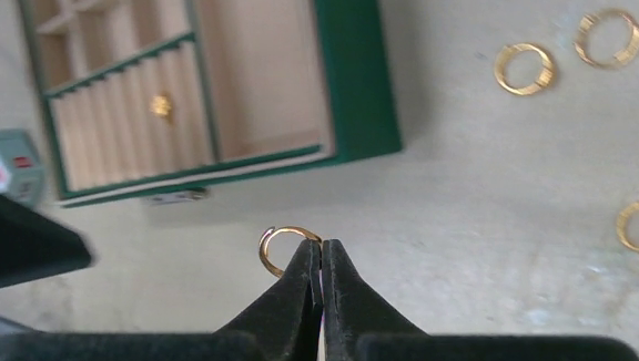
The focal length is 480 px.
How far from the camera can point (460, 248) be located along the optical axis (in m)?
0.236

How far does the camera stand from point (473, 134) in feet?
0.740

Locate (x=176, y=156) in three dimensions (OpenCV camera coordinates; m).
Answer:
(-0.076, -0.013, 0.260)

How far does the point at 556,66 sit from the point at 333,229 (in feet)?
0.460

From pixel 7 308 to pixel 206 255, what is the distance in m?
0.350

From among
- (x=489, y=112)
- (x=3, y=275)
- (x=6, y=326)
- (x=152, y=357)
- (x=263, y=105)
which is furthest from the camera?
(x=6, y=326)

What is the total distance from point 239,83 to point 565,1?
0.151 m

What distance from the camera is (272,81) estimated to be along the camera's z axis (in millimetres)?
237

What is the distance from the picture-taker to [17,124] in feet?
1.518

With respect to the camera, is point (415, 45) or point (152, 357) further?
point (415, 45)

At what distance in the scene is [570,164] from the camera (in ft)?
0.668

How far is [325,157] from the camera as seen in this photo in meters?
0.199

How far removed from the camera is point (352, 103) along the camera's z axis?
0.685 feet

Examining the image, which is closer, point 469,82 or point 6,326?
point 469,82

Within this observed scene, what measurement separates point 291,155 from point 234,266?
0.458ft

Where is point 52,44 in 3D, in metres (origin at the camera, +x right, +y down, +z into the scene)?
(-0.176, -0.089, 0.322)

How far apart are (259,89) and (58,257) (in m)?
0.118

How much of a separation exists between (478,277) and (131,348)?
22.1 centimetres

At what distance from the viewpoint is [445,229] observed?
0.239m

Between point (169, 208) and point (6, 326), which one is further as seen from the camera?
point (6, 326)

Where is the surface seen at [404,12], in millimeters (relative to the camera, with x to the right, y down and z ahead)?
(41, -81, 236)

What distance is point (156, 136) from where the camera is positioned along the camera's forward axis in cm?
26.7

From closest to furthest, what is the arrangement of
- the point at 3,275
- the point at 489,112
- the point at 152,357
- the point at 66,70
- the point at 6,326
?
1. the point at 152,357
2. the point at 3,275
3. the point at 489,112
4. the point at 66,70
5. the point at 6,326
